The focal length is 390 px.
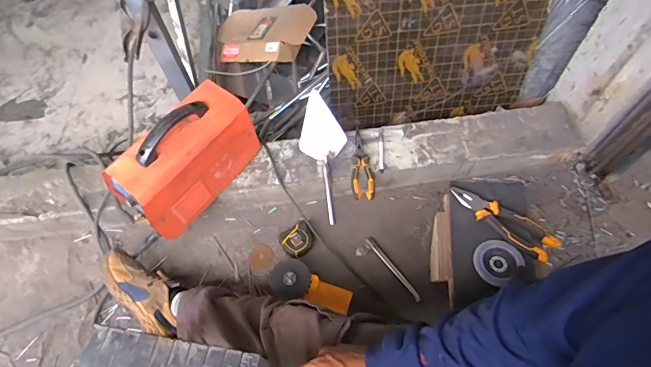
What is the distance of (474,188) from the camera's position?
742mm

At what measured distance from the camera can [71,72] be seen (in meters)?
1.807

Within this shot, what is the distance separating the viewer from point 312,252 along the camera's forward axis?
98.8 cm

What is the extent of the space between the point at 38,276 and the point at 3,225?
158mm

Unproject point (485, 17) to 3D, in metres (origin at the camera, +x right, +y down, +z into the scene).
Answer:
(0.392, -0.405, 0.958)

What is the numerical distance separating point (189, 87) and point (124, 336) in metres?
0.806

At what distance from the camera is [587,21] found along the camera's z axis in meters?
1.024

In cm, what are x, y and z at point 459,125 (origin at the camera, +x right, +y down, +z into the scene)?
(36.9, -15.9, 107.4)

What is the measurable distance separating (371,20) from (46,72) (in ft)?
5.430

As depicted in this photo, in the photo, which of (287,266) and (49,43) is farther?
(49,43)

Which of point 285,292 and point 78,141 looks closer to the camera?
point 285,292

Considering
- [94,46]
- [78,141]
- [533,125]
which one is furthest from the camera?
[94,46]

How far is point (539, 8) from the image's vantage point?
958 millimetres

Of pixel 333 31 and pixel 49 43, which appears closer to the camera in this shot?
pixel 333 31

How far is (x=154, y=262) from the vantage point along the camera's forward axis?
1022 mm

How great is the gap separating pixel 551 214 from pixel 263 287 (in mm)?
766

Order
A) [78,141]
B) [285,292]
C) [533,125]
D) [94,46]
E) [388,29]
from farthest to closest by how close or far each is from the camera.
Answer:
[94,46]
[78,141]
[533,125]
[388,29]
[285,292]

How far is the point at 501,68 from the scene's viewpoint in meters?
1.063

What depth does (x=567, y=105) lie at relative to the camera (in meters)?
1.065

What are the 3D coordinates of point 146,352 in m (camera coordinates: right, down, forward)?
(-0.254, 0.240, 0.554)

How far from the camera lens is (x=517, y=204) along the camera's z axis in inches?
28.77

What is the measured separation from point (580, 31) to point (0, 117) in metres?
2.178

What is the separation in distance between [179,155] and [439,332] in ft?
2.019
